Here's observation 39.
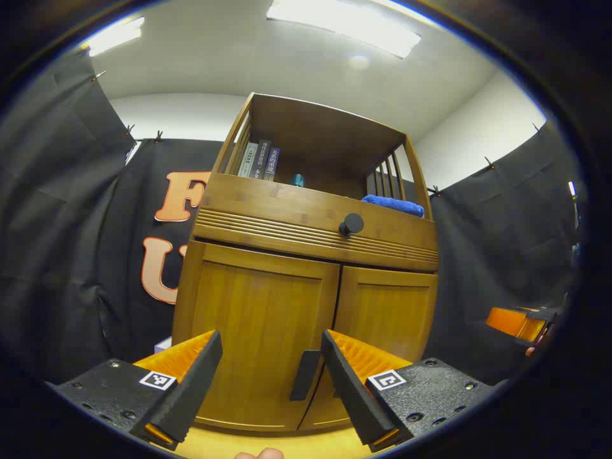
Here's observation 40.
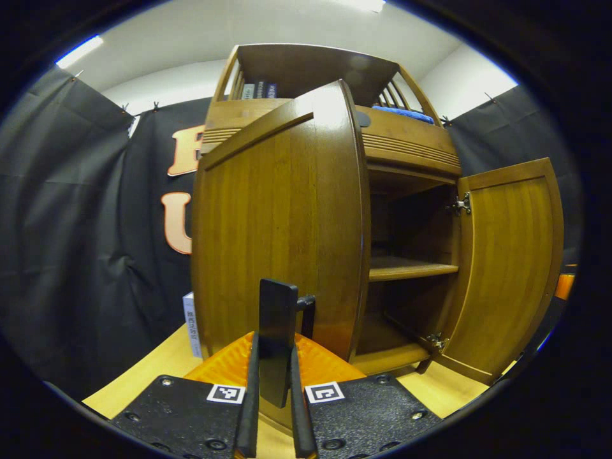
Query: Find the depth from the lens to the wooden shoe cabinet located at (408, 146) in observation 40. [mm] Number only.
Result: 352
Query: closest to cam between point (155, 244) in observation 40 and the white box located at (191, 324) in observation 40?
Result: white box located at (191, 324) in observation 40
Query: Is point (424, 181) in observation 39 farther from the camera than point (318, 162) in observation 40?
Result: Yes.
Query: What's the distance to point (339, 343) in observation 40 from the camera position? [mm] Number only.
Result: 121
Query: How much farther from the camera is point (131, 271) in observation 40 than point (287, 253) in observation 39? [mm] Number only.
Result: 323
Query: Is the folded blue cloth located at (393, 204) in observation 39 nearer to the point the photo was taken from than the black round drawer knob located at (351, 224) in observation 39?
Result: No.
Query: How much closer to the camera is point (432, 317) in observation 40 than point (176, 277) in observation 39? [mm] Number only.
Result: 284
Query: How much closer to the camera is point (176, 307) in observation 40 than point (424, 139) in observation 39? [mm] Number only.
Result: 1384
